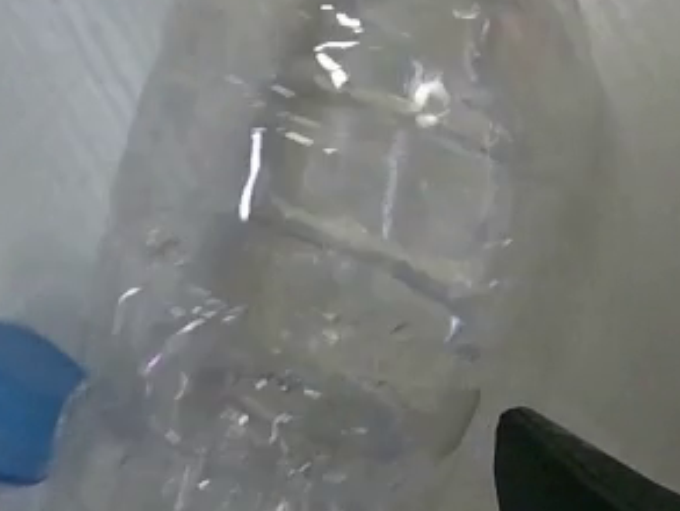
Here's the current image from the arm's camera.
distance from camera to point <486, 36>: 16 cm
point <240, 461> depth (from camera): 17 cm
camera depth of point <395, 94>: 16 cm
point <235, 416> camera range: 17 cm
